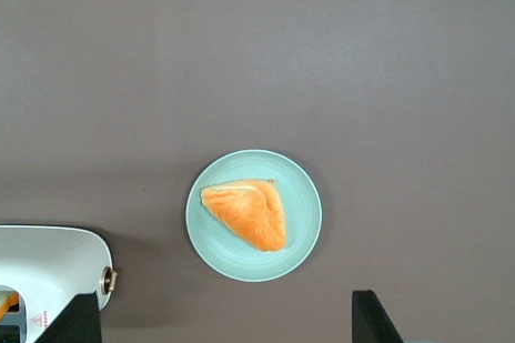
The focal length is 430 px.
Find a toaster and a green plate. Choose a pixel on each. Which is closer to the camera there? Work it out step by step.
Toaster: pixel (48, 263), depth ≈ 52.3 cm
Green plate: pixel (221, 249), depth ≈ 65.1 cm
Depths: 52.3 < 65.1
Answer: toaster
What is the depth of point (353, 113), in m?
0.643
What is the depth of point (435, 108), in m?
0.644
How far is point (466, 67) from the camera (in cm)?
63.9
